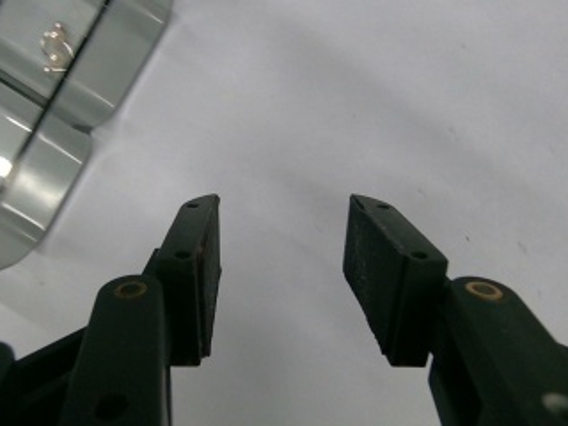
Prompt: the depth at the point at column 288, row 23, in cm?
Response: 15.0 cm

Prompt: Work out how far the point at column 93, row 119 is from the point at column 123, row 306. (in cm)
Response: 11.2 cm

Prompt: In this picture, how far from the camera is the point at column 93, row 119, in cm?
Response: 14.7 cm

